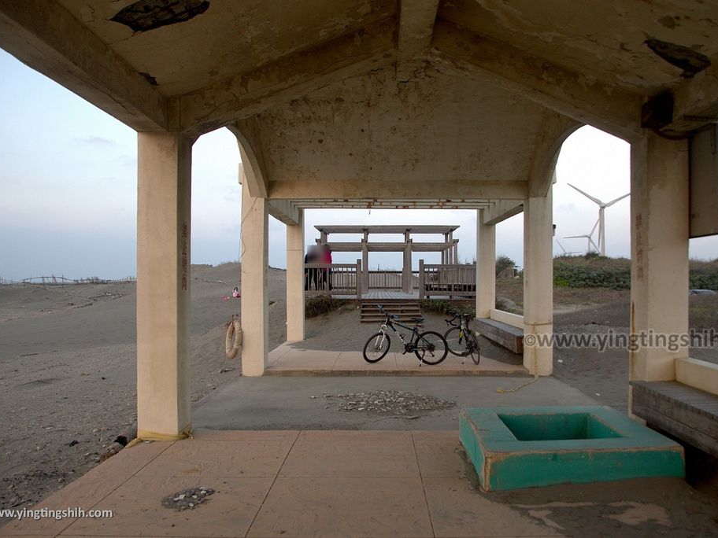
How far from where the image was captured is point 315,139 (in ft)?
26.0

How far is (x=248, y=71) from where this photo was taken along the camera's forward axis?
5030 millimetres

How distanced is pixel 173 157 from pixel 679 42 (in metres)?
4.79

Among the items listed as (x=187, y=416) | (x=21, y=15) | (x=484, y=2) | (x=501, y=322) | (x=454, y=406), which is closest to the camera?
(x=21, y=15)

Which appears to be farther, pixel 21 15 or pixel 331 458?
pixel 331 458

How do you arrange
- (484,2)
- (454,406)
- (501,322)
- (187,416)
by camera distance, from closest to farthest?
(484,2) → (187,416) → (454,406) → (501,322)

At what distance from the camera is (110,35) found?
12.2ft

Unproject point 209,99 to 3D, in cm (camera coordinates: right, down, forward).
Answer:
(-162, -184, 500)

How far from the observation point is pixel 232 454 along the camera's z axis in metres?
4.53

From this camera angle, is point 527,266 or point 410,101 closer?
point 410,101

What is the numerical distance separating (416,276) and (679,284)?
16.0 m

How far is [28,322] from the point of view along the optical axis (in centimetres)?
2267

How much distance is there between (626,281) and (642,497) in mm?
26097

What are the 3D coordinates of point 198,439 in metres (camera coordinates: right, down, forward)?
(-1.72, 1.84, 4.96)

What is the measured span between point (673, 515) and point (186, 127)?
5.47m

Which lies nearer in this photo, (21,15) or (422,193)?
(21,15)

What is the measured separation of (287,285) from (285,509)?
936 cm

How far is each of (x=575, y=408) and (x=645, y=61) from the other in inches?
133

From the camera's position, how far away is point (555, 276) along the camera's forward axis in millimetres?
27042

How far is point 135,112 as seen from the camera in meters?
4.39

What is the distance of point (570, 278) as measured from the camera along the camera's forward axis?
88.0 ft

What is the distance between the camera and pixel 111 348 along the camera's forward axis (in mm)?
16409

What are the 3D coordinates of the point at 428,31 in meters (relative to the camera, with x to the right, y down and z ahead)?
(0.72, -2.44, 4.68)
